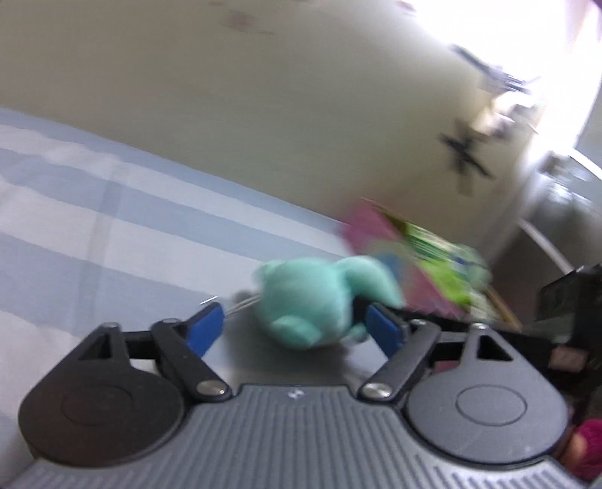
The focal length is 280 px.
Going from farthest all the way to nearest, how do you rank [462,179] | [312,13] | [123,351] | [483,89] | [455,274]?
1. [462,179]
2. [483,89]
3. [455,274]
4. [312,13]
5. [123,351]

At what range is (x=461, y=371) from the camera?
6.0 cm

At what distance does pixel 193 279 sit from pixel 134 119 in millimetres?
260

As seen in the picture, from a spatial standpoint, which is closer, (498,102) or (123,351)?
(123,351)

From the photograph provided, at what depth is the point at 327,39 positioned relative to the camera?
0.314m

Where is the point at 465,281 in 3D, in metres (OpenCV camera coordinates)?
(0.280, 0.064, 0.395)

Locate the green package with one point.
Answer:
[448,263]

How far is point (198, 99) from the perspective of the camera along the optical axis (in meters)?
0.324

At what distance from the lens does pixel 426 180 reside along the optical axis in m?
0.525

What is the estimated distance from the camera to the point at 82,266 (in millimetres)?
155

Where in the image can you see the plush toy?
(309, 297)

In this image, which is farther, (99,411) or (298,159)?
(298,159)

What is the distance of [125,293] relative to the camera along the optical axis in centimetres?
16.4

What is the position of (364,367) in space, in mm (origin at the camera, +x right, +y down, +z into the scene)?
(63, 115, 233)

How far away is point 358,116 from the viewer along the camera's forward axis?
0.403 metres

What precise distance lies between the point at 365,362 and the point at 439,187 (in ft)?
1.509

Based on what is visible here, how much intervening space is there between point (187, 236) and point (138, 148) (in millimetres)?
195

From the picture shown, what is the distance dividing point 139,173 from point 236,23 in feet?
0.748

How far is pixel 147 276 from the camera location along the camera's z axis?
0.614ft

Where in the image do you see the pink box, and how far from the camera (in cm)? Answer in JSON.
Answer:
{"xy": [376, 233], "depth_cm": 39.5}
